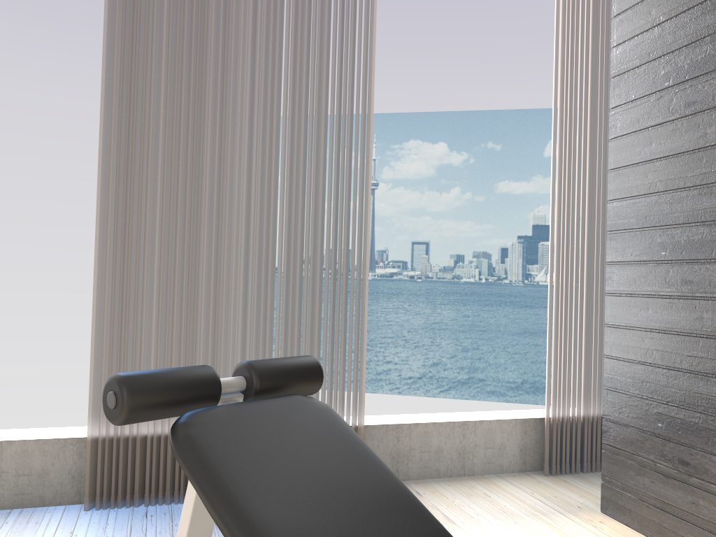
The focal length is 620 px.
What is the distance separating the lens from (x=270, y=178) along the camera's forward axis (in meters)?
2.59

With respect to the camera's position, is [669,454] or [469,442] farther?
[469,442]

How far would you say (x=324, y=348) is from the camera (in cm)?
265

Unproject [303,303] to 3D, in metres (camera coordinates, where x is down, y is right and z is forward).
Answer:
(0.15, -0.23, 2.62)

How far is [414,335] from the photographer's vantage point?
31.9 metres

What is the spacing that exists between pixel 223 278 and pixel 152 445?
28.1 inches

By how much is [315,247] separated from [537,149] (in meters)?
30.2

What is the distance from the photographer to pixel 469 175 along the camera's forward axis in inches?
1242

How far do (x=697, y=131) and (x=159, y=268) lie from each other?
6.65 feet

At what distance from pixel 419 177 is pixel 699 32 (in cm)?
3032

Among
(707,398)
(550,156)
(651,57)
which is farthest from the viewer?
(550,156)

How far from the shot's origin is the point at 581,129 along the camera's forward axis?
3.05m

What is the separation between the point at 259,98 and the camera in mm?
2618

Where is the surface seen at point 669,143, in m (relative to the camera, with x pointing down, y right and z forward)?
(-0.45, 1.12, 2.24)

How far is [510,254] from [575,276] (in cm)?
2871

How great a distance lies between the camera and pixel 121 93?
241 centimetres

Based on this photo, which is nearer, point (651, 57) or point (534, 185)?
point (651, 57)

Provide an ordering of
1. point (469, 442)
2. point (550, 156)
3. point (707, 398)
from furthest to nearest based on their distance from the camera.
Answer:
1. point (550, 156)
2. point (469, 442)
3. point (707, 398)

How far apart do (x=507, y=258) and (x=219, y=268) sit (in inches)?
1167

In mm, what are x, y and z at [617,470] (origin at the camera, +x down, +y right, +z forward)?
(793, 1017, 2429)

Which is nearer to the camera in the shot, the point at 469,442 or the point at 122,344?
the point at 122,344

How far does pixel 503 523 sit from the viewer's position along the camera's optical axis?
7.76ft

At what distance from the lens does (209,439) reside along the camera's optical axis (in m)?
0.95
